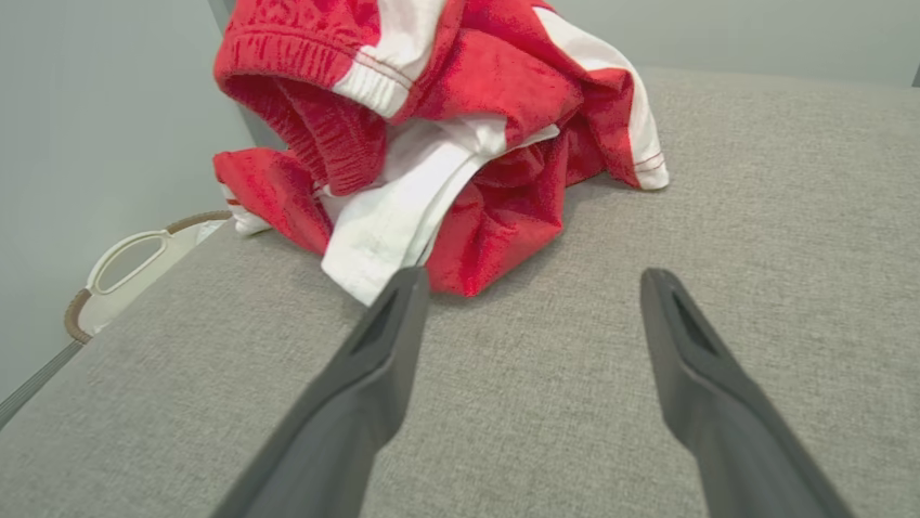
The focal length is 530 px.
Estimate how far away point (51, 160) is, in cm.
57.1
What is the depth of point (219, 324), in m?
0.247
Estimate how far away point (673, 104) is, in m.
0.369
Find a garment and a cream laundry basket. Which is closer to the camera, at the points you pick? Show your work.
Garment: pixel (445, 101), depth ≈ 20.8 cm
Cream laundry basket: pixel (103, 298), depth ≈ 61.1 cm
Comparison: 20.8 < 61.1
Answer: garment
